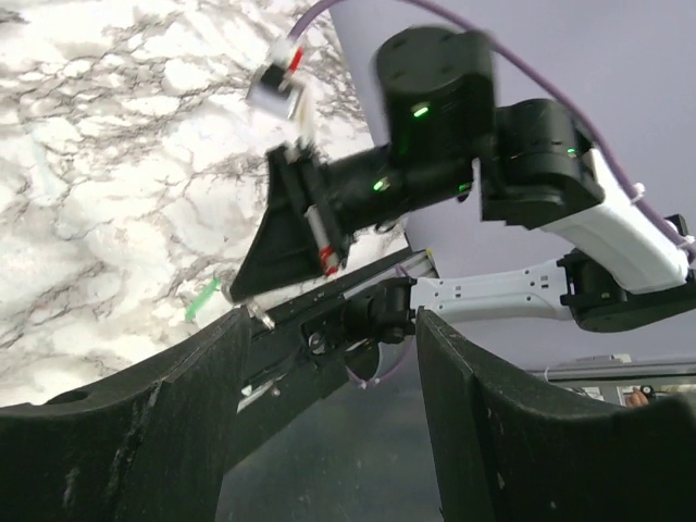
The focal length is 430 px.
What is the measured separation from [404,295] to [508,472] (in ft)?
1.731

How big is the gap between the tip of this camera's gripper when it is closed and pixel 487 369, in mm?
67

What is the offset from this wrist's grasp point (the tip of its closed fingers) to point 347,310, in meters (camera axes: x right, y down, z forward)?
(0.001, 0.051, 0.523)

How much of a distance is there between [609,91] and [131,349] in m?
0.755

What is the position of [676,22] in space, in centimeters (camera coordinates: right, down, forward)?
(45.3, -33.9, 58.7)

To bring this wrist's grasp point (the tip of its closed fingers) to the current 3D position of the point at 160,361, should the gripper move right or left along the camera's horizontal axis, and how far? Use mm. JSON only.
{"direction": "left", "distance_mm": 37}

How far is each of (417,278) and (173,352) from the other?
51.0 cm

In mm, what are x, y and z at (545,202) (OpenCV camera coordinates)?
(126, -41, 274)

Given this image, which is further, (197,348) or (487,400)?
(197,348)

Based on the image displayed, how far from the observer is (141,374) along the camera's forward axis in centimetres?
8.9

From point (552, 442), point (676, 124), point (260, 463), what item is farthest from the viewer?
point (676, 124)

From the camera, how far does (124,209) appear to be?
1.538ft

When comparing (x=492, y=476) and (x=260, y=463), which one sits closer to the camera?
(x=492, y=476)

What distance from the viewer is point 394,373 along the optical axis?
759 mm

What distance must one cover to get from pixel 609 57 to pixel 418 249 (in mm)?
473

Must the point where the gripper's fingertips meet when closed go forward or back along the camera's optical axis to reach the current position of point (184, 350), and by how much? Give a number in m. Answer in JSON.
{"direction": "back", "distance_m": 0.044}

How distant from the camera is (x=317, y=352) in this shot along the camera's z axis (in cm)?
62.9

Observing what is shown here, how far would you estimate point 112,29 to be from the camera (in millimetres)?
501

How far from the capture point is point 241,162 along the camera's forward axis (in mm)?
604

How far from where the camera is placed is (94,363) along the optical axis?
417mm

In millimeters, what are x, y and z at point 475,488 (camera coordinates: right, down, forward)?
(24, 42, 80)

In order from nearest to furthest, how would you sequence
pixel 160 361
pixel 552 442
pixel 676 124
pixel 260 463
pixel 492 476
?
1. pixel 552 442
2. pixel 492 476
3. pixel 160 361
4. pixel 260 463
5. pixel 676 124

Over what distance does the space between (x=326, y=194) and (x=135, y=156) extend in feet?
1.023

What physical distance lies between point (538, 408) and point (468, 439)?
0.022 meters

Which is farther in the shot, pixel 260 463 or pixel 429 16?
pixel 429 16

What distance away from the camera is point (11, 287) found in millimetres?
380

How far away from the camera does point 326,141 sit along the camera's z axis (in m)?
0.755
